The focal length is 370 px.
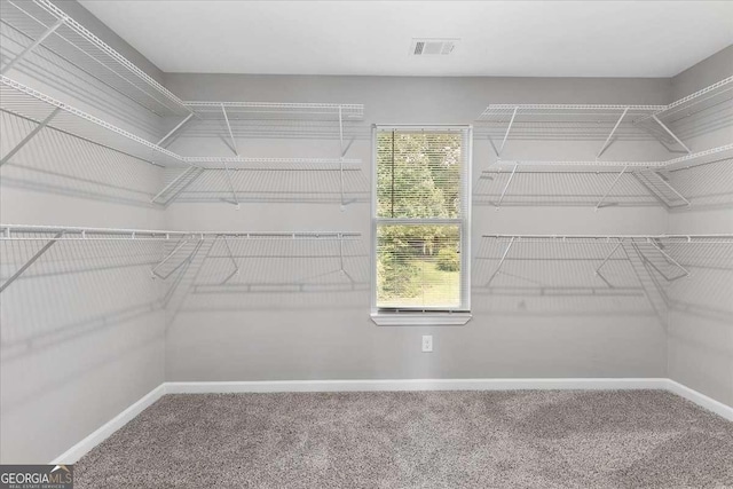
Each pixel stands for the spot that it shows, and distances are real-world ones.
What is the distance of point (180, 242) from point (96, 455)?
4.34ft

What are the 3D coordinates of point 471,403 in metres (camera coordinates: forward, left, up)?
(2.45, -0.69, -1.05)

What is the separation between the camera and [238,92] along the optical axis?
2633mm

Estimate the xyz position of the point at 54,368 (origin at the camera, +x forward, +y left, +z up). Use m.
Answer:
(1.69, 1.41, -0.56)

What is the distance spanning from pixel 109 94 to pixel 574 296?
10.6 feet

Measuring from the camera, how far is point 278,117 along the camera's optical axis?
8.70 ft

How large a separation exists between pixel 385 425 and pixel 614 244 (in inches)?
81.3

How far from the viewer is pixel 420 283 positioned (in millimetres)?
2756

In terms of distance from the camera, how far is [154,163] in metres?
2.51

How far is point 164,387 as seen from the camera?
8.57 feet

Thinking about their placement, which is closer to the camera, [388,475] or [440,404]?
[388,475]

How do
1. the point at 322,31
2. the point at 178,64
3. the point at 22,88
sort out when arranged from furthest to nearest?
1. the point at 178,64
2. the point at 322,31
3. the point at 22,88

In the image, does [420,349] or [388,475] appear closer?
[388,475]

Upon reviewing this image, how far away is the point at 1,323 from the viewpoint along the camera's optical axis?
1.44 metres

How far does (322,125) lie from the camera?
266 cm

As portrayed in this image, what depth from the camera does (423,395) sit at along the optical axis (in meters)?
2.57

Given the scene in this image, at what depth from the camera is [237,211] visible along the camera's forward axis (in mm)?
2662

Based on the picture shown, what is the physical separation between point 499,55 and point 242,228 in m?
2.07

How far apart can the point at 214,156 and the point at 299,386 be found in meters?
1.75

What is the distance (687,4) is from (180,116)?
3027 millimetres

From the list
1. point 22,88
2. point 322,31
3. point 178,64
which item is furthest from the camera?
point 178,64

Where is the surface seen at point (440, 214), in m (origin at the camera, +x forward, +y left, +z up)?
(2.76, -0.55, 0.22)

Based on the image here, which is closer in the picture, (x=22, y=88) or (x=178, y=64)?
(x=22, y=88)
